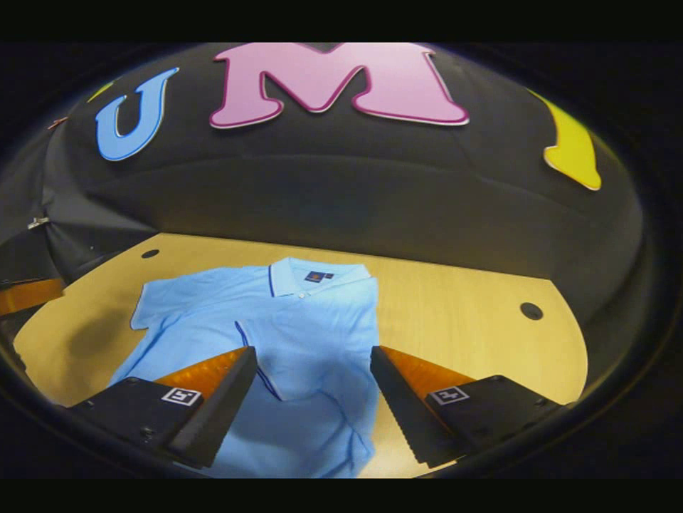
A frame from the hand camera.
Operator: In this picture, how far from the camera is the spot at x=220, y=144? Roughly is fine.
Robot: About 0.26 meters from the camera.
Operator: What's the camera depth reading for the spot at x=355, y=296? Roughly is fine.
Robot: About 0.33 meters.
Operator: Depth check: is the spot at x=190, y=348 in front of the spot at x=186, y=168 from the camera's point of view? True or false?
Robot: True.
